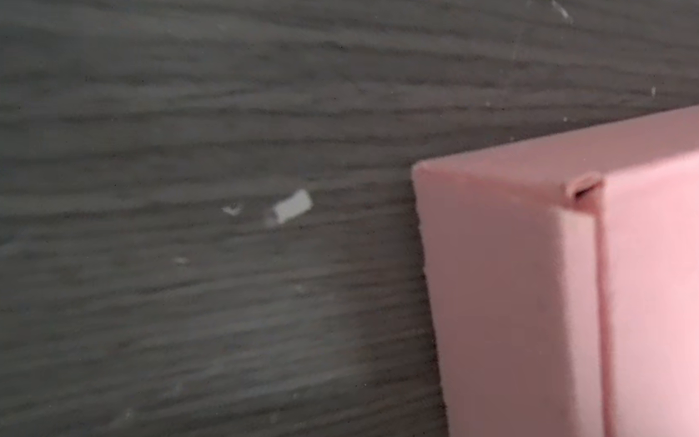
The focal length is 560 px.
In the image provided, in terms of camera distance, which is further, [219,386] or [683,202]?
[219,386]

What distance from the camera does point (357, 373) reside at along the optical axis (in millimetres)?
100

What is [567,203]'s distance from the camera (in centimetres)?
6.1

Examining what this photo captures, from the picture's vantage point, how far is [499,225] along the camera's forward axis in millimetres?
73

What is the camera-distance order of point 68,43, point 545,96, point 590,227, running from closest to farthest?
1. point 590,227
2. point 68,43
3. point 545,96

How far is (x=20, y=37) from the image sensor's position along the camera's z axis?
0.08m

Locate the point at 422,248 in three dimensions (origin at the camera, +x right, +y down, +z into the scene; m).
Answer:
(0.014, 0.005, 0.101)

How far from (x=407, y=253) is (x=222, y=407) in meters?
0.04

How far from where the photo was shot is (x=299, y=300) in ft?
0.31

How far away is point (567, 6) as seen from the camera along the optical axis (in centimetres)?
10.4

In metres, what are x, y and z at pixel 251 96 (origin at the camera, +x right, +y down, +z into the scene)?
(-0.012, -0.016, 0.089)

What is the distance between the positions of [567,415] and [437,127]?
0.05 metres

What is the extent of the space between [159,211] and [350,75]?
3.3 cm

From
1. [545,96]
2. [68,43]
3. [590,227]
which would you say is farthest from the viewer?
[545,96]

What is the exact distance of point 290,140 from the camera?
0.09m

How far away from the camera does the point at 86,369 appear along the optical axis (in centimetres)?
8.7

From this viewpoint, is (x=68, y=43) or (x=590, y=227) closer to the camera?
(x=590, y=227)

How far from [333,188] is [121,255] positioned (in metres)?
0.03

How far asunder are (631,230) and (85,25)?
0.07 metres

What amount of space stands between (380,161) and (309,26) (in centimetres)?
2.2

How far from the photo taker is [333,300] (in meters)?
0.10

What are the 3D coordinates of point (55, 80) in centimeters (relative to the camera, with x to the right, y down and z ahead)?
(-3.4, -1.5, 8.2)

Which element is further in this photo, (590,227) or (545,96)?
(545,96)
